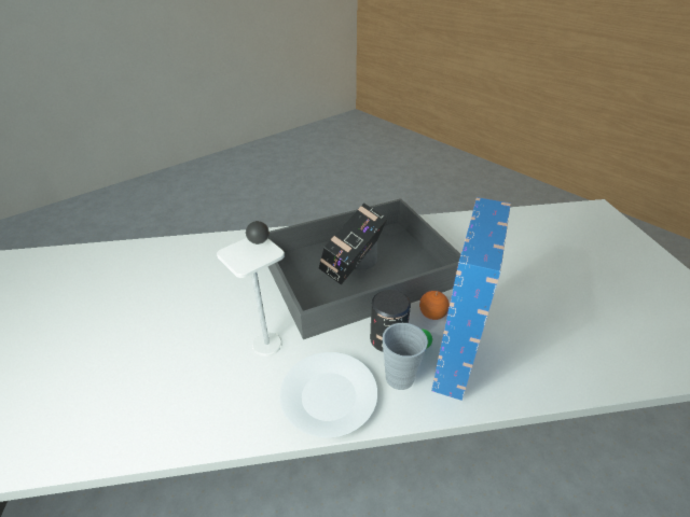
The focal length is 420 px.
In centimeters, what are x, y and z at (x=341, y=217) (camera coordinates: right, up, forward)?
(-1.0, 10.9, 110.1)

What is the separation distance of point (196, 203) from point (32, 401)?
2.121 meters

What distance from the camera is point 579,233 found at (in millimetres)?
1158

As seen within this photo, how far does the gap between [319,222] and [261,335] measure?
0.348 meters

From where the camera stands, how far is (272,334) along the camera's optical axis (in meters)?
0.869

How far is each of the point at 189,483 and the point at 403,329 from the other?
106.5 centimetres

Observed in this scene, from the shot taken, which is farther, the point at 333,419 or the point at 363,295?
the point at 363,295

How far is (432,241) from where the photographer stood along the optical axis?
1053mm

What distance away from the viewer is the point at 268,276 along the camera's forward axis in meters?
1.023

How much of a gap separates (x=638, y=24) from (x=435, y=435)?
251.7 cm

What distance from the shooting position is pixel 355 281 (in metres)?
1.002

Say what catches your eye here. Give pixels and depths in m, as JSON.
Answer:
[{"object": "ball", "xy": [257, 232], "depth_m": 0.697}, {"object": "box", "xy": [352, 243], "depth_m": 0.859}, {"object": "can", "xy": [387, 313], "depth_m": 0.773}, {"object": "cup", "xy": [402, 345], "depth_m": 0.782}]

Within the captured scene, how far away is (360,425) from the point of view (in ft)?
2.296

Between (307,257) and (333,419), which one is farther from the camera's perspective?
(307,257)

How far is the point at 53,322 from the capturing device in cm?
90.8

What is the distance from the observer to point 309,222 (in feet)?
3.514

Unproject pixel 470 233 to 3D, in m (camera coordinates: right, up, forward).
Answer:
(0.189, 0.038, 0.633)
